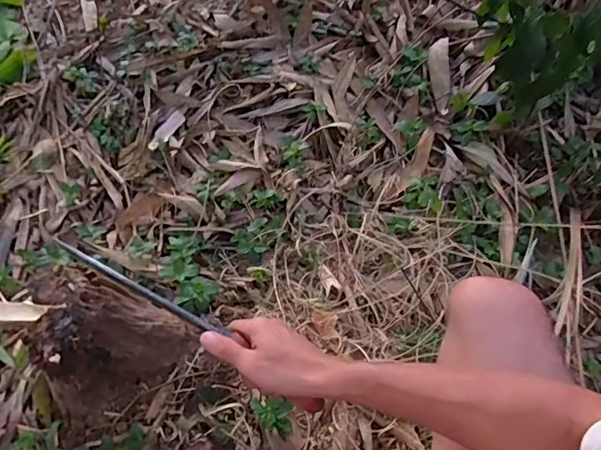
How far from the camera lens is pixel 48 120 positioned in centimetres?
105.7

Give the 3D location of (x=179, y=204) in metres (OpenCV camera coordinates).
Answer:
(-0.235, -0.040, 0.894)

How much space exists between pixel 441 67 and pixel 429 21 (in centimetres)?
16.3

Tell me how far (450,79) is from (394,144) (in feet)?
0.741

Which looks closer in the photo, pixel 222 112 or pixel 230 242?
pixel 230 242

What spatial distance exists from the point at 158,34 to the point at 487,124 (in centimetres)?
85.5

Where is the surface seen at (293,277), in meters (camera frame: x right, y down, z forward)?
(-0.014, 0.103, 0.899)

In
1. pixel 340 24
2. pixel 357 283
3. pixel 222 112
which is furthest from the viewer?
pixel 340 24

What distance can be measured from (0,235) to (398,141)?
861 millimetres

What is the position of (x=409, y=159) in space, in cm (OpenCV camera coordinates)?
(24.7, -14.8, 103.8)

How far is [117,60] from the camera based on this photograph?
1142 millimetres

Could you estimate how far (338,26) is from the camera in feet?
4.049

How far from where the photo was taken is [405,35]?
1.146 m

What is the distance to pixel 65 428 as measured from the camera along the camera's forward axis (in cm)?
69.8

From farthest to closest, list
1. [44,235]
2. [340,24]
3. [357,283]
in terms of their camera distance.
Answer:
1. [340,24]
2. [44,235]
3. [357,283]

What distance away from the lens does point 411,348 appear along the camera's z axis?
30.71 inches

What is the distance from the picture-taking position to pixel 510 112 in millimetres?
1068

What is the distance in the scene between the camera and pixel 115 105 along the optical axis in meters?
1.068

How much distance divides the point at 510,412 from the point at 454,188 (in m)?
0.628

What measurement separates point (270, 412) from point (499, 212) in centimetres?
58.0

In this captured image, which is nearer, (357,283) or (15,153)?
(357,283)

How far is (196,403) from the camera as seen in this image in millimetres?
691

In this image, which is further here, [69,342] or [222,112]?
[222,112]
